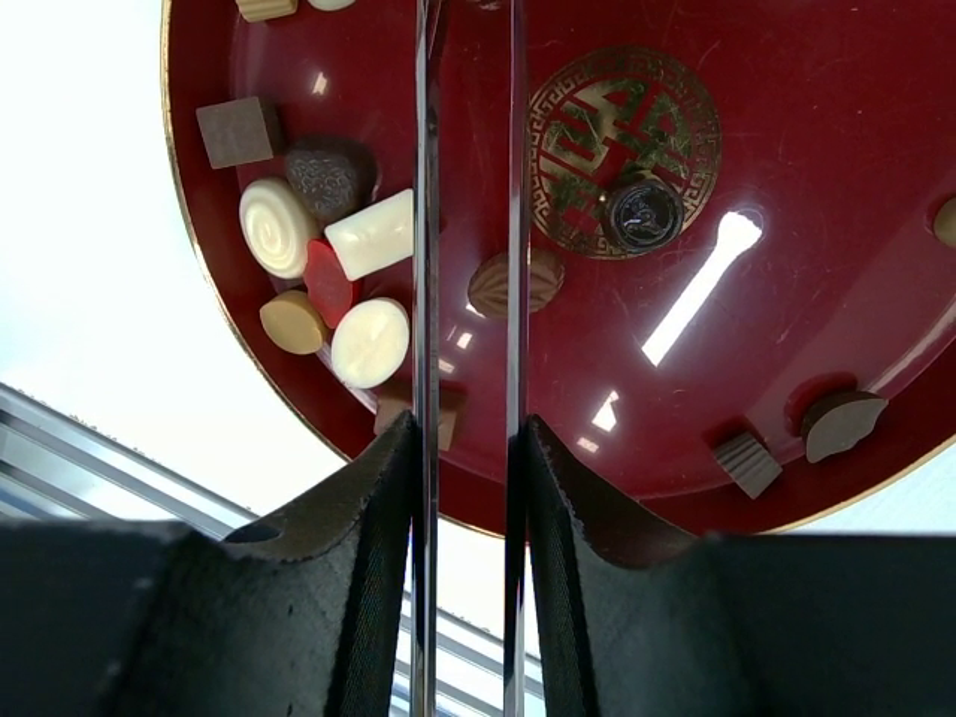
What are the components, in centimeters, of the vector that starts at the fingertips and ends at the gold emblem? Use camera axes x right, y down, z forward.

(5.1, -10.0, 4.6)

